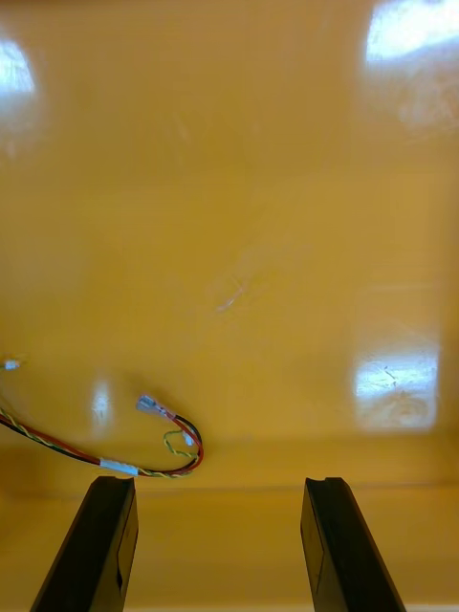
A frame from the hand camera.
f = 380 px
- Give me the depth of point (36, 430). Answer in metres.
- 0.223 meters.
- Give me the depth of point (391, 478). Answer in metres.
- 0.233 meters.
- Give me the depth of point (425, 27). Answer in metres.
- 0.138 meters.
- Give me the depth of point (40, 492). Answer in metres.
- 0.242 meters.
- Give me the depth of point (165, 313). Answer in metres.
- 0.189 meters.
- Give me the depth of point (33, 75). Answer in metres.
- 0.147 meters.
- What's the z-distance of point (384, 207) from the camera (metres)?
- 0.166 meters.
